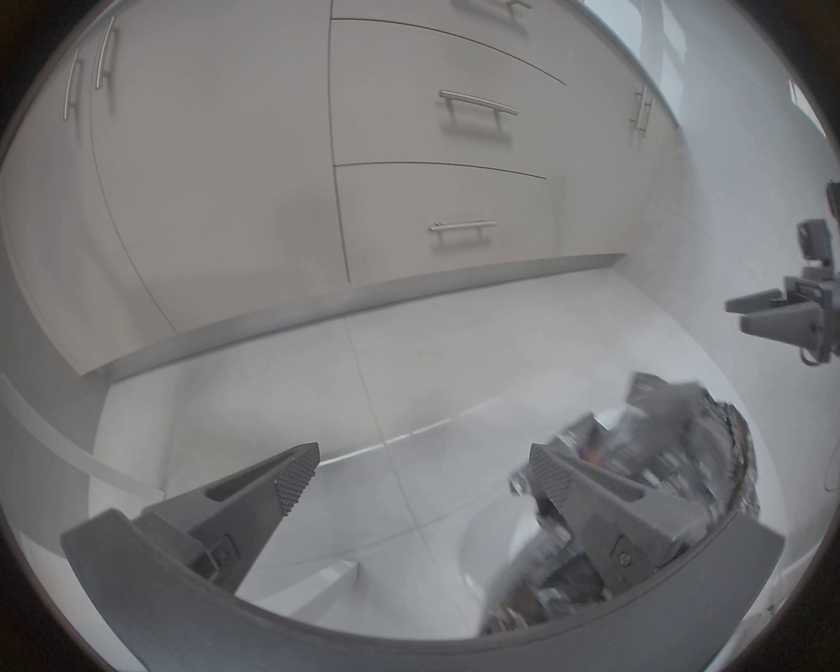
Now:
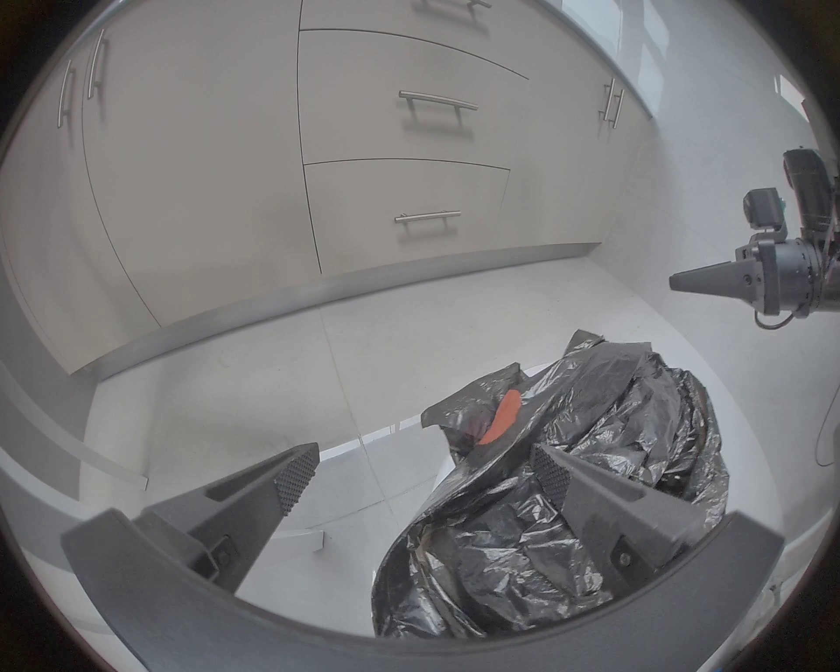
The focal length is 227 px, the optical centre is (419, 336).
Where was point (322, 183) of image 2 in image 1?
[354, 188]
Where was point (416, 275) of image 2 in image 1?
[444, 285]
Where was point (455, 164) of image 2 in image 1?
[492, 171]
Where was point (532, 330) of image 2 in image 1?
[563, 346]
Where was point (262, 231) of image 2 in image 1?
[288, 237]
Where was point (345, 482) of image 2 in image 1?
[374, 506]
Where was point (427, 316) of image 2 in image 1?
[457, 329]
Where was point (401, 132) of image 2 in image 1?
[439, 136]
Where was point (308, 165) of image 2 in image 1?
[339, 166]
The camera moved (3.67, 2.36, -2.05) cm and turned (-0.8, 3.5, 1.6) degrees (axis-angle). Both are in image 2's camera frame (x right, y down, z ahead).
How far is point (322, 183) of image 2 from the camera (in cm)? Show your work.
Same point in image 1: (354, 188)
Lens distortion: too large to triangulate
Depth: about 31.8 cm
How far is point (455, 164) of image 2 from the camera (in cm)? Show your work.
Same point in image 1: (492, 171)
Lens distortion: too large to triangulate
Depth: about 39.0 cm
